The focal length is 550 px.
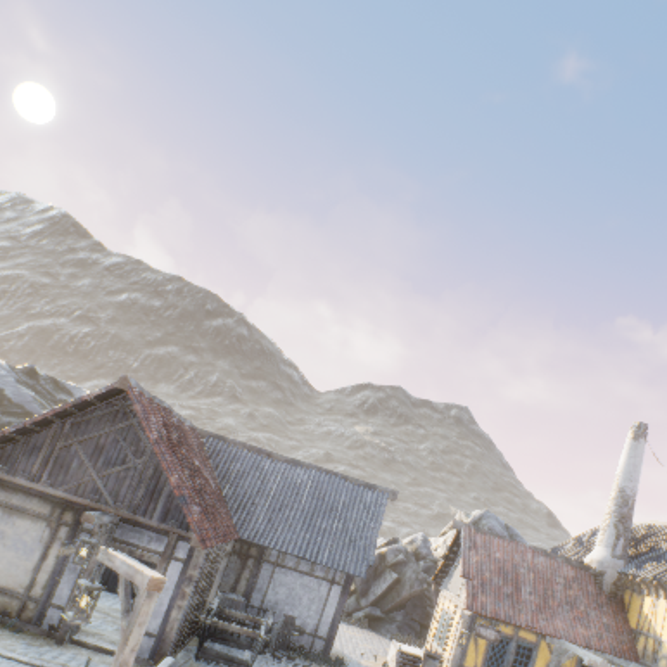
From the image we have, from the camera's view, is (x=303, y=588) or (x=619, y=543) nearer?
(x=303, y=588)

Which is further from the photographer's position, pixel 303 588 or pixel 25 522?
pixel 303 588

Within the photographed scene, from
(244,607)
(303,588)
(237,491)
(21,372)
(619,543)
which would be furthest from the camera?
(21,372)

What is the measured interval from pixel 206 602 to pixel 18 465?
6.36 metres

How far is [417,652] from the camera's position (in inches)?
735

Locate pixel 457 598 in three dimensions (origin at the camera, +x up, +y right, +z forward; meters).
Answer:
(-9.94, 4.59, 18.84)

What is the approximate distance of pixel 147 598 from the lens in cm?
707

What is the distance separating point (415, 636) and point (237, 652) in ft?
44.1

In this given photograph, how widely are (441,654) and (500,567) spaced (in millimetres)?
3809

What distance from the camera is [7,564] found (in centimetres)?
1269

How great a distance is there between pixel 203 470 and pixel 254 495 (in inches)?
103

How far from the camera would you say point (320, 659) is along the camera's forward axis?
15989 millimetres

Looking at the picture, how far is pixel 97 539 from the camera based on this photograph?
40.3ft

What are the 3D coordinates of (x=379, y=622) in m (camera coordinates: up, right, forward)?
(-14.25, 2.24, 24.91)

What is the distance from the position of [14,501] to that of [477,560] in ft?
48.5

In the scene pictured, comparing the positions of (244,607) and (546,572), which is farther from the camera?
(546,572)

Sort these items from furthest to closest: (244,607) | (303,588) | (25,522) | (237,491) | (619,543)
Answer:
1. (619,543)
2. (237,491)
3. (303,588)
4. (244,607)
5. (25,522)

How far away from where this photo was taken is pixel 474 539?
19.9 meters

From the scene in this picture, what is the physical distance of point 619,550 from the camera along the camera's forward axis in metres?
19.8

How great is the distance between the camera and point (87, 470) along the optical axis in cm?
1316

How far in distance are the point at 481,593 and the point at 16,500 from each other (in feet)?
47.1

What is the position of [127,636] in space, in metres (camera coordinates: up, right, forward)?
(-4.01, -2.68, 6.93)

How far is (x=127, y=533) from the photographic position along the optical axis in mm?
12962
